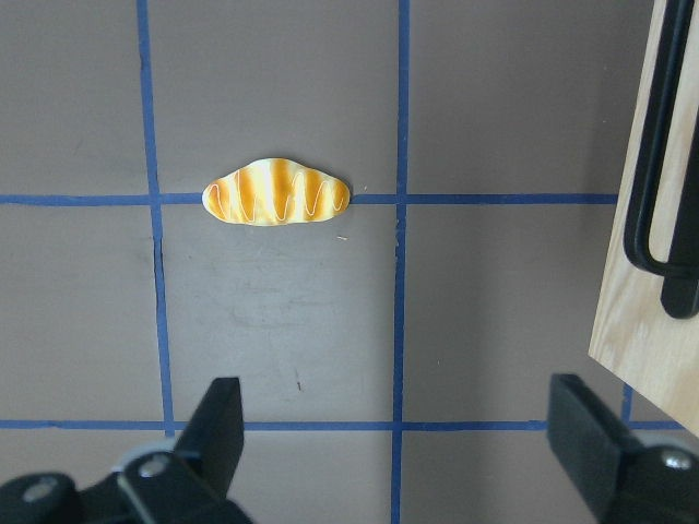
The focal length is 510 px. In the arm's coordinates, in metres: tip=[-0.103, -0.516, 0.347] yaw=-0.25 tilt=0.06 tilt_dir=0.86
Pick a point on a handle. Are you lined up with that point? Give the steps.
Handle: at (644, 212)
Spot straight below the gripper: (368, 246)
Error right in the image ≈ 0.133 m
Error up in the image ≈ 0.045 m
Image right, in the arm's axes = (cos(yaw), sin(yaw)) = (cos(-0.25), sin(-0.25)) = (0.969, -0.247)
Image up, in the arm's axes = (-sin(yaw), cos(yaw)) = (0.247, 0.969)
Move = error right × image right + error up × image up = 0.133 × (0.969, -0.247) + 0.045 × (0.247, 0.969) = (0.140, 0.011) m
Goal = tip + move = (-0.103, -0.516) + (0.140, 0.011) = (0.037, -0.505) m
Distance to move = √(0.140² + 0.011²) = 0.140 m
Lined up (within 0.02 m)? 0.140 ≥ 0.02, so no
